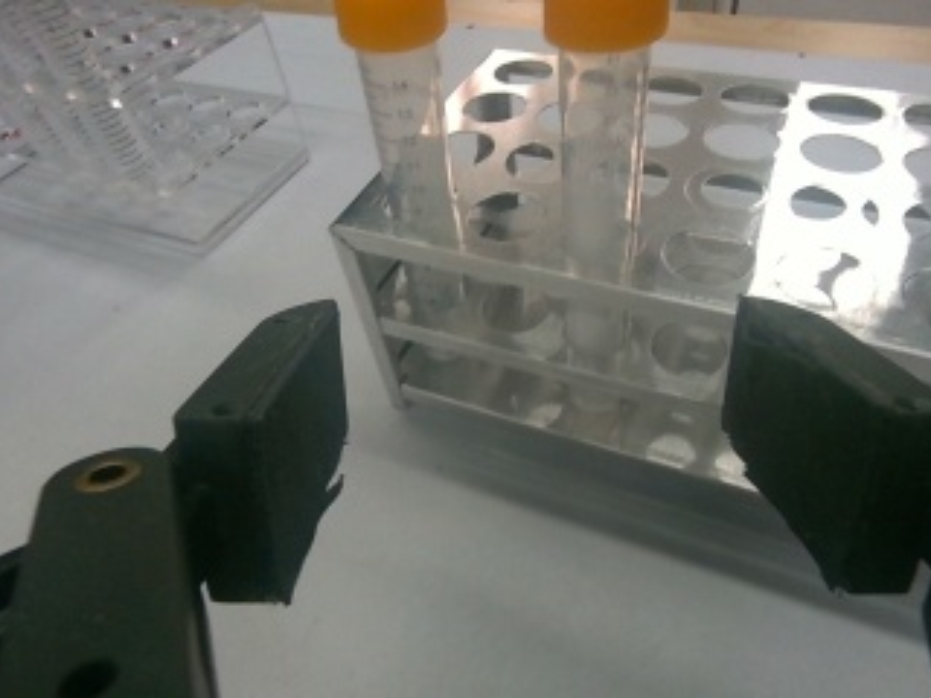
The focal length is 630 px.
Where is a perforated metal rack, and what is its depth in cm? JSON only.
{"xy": [891, 210], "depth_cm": 13.8}
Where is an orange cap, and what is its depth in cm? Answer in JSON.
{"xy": [612, 33], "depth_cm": 10.1}
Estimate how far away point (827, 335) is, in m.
0.09
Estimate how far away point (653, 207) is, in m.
0.15
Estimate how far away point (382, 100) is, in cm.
12.7
